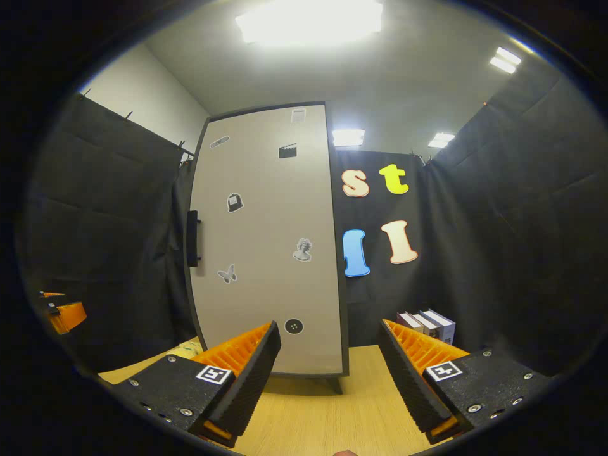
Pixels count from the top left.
If you measured straight from point (371, 338) to the cabinet door located at (265, 253) with a ruler, what would you get?
106.8 centimeters

how far away is point (242, 201) from the camera in this shot
46.9 centimeters

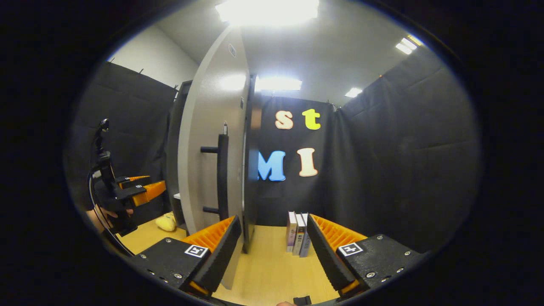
If you measured straight from point (262, 114) to point (262, 207) with a ruler, what would you get?
101.1 centimeters

how far away is point (347, 154) from the camera in this shot
107.4 centimeters

